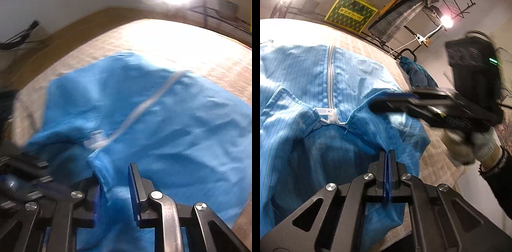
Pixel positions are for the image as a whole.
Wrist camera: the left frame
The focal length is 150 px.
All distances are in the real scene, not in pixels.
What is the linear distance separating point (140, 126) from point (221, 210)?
0.141 meters

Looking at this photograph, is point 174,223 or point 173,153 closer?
point 174,223

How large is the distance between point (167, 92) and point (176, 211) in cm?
17.6

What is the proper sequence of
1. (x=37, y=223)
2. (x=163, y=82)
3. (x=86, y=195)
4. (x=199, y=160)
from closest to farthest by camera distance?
1. (x=37, y=223)
2. (x=86, y=195)
3. (x=199, y=160)
4. (x=163, y=82)

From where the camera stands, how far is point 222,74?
0.745ft

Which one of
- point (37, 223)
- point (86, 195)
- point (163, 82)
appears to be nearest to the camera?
point (37, 223)

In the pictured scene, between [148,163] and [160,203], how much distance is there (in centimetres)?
9.0

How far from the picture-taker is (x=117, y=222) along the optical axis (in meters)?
0.122

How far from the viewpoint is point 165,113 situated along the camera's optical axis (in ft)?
0.636

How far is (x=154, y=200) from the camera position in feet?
0.253

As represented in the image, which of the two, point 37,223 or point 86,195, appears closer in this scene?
point 37,223

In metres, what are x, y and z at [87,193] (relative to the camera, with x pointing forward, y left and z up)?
(0.084, 0.023, -0.042)

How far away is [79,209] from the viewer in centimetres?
7.1

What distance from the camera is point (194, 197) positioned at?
0.424 ft

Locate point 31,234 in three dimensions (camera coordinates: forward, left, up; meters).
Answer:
(0.044, 0.041, -0.049)

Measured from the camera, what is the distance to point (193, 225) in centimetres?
6.2

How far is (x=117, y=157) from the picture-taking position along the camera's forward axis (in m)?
0.175

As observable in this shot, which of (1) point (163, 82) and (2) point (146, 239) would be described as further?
(1) point (163, 82)

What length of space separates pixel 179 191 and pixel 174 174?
2.0 cm

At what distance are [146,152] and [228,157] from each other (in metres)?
0.098

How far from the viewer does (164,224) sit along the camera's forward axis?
0.059 metres

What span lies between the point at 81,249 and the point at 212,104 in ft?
0.744

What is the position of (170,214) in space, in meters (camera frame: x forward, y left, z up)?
(0.065, -0.023, -0.045)
